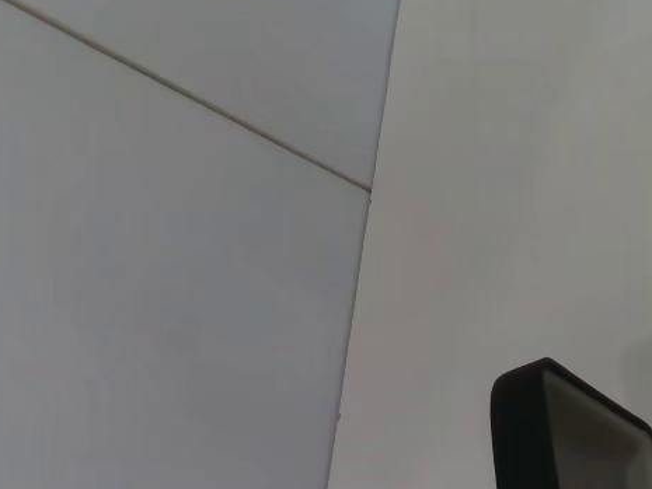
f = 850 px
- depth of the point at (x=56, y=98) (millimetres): 389
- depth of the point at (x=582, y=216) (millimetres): 345
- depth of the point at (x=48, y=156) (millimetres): 377
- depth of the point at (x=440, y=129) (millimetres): 454
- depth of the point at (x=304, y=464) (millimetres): 406
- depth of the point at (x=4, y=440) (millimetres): 331
